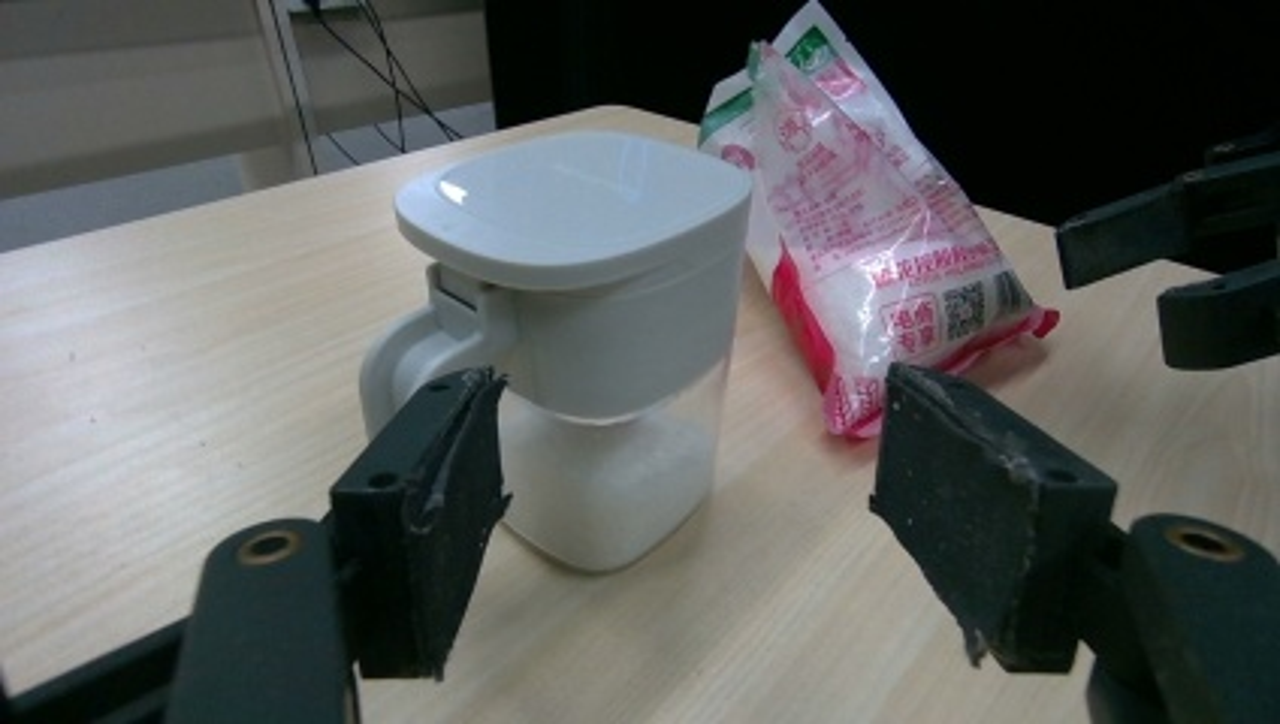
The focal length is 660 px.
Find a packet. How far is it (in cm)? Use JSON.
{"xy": [886, 273], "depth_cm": 26.5}
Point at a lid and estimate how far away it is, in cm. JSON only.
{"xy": [572, 209], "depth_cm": 15.7}
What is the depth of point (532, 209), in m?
0.156
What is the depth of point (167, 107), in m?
1.388
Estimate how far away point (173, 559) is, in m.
0.208
